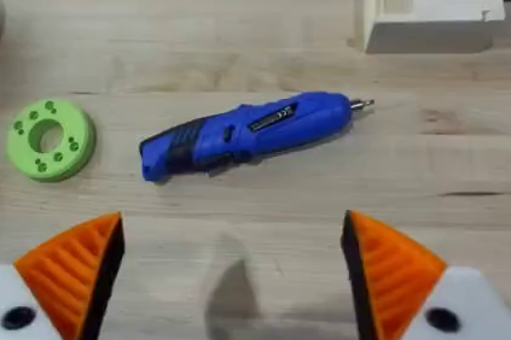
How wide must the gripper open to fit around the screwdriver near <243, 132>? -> The physical width of the screwdriver near <243, 132> comes out to 5.2cm.
